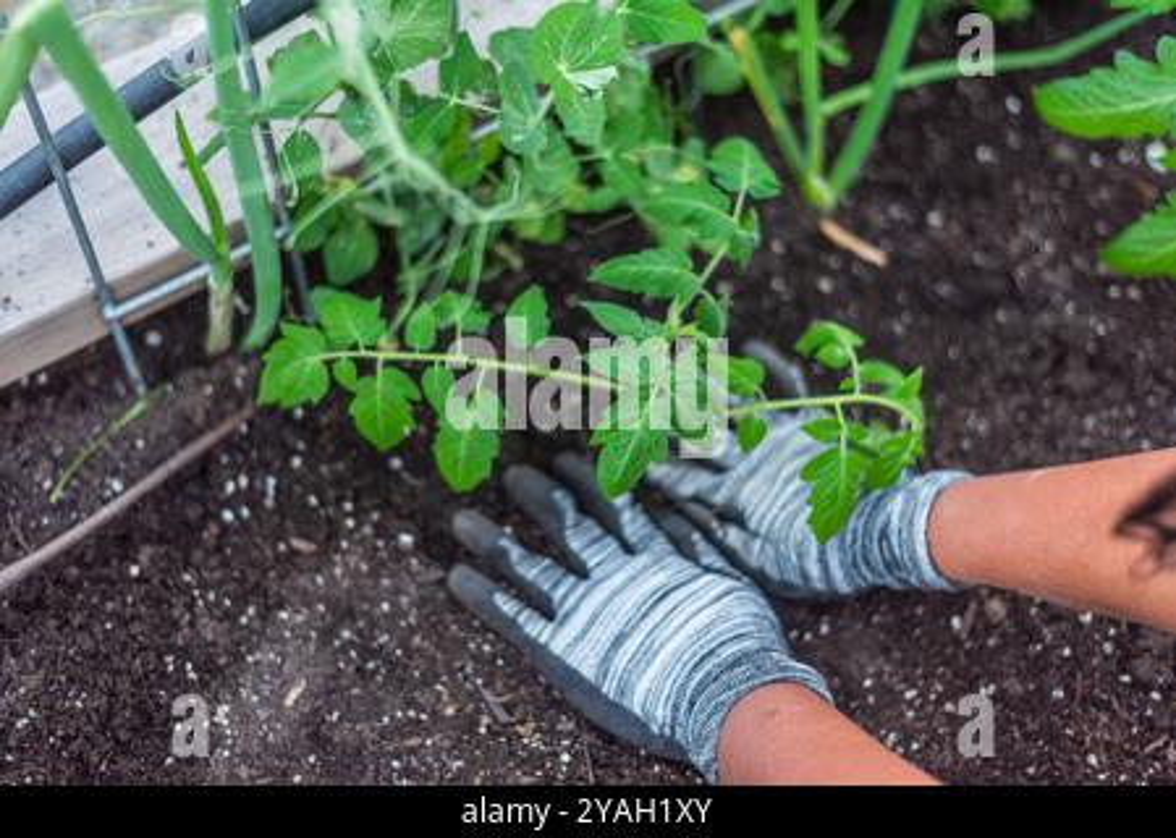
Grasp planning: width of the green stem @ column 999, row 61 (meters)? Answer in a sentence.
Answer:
I'd say 0.01 meters.
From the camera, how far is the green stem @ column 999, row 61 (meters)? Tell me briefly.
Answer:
Looks like 1.46 meters.
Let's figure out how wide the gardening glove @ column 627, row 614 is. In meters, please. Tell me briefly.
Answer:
Maybe 0.11 meters.
